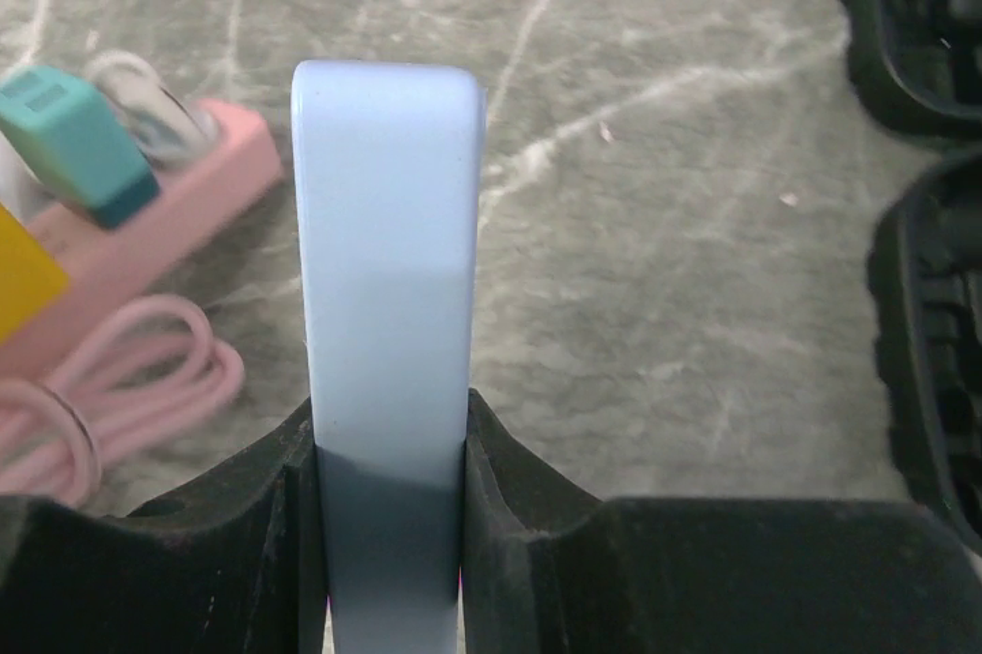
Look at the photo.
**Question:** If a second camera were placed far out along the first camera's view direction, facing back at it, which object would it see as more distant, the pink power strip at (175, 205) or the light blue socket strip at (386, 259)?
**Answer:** the light blue socket strip

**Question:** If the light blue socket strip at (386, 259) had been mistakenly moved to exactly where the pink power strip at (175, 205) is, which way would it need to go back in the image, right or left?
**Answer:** right

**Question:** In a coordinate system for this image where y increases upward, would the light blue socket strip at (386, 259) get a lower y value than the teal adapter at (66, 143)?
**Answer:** yes

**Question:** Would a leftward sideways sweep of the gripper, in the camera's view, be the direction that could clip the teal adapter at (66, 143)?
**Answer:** yes

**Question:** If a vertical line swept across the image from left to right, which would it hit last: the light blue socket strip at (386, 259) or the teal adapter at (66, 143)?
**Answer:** the light blue socket strip

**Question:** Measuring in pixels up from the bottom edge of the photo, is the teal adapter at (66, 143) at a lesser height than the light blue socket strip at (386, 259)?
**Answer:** no

